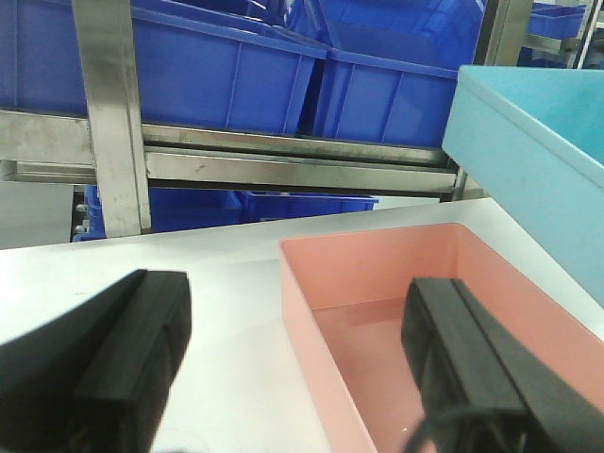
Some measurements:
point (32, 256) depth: 57.4 cm.
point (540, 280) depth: 67.6 cm.
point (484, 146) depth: 57.8 cm.
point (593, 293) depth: 40.4 cm.
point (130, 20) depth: 53.8 cm.
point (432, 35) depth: 108.9 cm.
